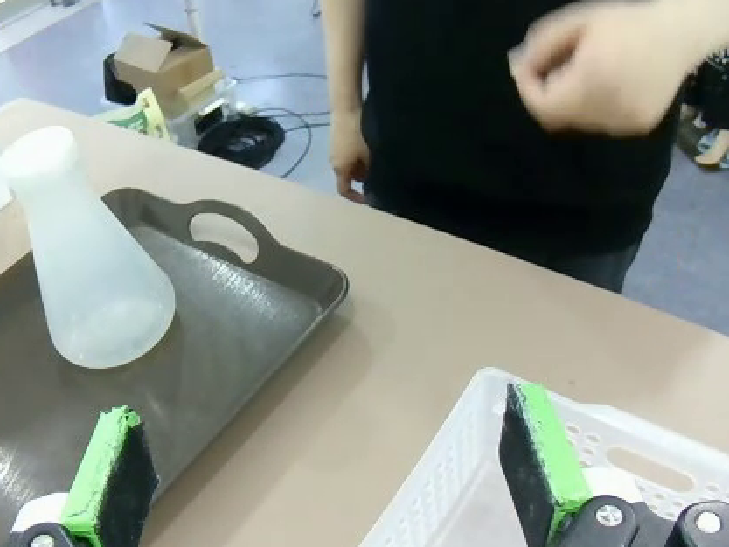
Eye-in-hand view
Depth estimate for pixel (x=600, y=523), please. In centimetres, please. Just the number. 9.6
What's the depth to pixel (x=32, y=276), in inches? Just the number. 20.3
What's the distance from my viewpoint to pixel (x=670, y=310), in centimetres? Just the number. 149.0
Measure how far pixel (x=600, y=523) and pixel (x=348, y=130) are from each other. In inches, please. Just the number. 24.9
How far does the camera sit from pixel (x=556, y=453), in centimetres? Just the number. 11.7
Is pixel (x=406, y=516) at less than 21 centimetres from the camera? nope
